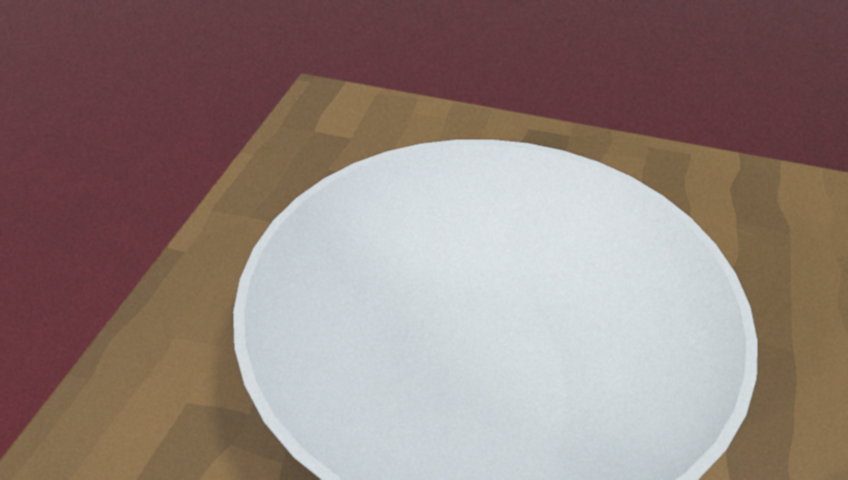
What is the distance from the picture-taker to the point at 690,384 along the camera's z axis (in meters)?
0.232

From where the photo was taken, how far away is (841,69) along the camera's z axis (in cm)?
188.6

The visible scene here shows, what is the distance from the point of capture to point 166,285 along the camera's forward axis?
0.286 metres

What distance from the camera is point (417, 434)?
23.7cm

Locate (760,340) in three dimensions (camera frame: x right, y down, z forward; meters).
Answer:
(0.119, 0.035, 0.271)

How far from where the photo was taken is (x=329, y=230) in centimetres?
27.1

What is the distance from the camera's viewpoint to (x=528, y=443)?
236 millimetres

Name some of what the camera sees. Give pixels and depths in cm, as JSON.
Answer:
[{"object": "bowl", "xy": [493, 322], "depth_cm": 27.0}]

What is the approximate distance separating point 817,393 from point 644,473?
85 millimetres

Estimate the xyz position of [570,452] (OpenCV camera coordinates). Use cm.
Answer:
(4.5, 6.5, 23.3)

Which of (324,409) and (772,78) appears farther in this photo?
(772,78)

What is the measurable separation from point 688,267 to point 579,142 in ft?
0.372

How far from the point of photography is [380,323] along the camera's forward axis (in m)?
0.269

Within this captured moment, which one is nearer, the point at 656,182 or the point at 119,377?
the point at 119,377

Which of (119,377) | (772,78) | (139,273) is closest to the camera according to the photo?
(119,377)

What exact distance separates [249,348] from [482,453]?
0.077 metres

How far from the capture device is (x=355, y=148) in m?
0.348

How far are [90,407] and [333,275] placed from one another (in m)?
0.089
